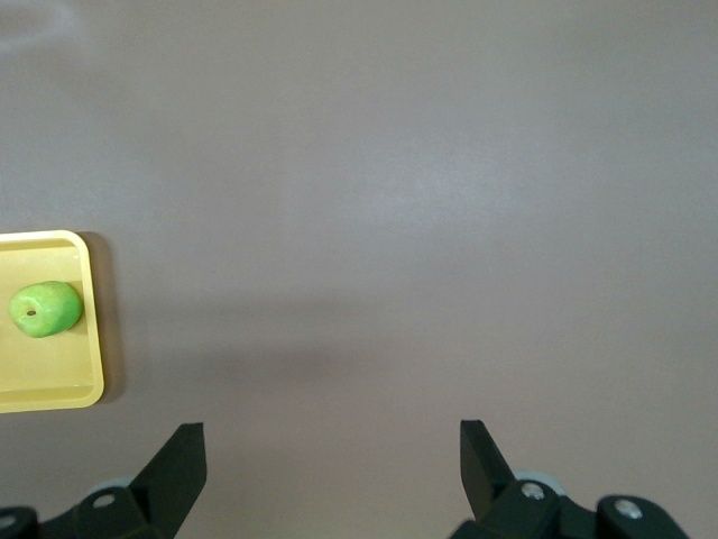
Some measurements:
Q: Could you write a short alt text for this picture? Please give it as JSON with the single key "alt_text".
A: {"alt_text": "A green apple in a yellow tray at the left edge of a plain grey surface, with two black gripper fingers at the bottom."}
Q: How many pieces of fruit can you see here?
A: Just one
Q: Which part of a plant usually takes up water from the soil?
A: The roots
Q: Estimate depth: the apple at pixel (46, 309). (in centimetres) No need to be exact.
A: 58
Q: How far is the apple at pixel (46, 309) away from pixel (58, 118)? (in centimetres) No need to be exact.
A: 28
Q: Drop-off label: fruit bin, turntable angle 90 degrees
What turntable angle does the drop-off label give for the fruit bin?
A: 90 degrees
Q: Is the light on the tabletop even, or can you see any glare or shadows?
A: It's uneven, with a soft glare on the surface and some darker shadowy patches.
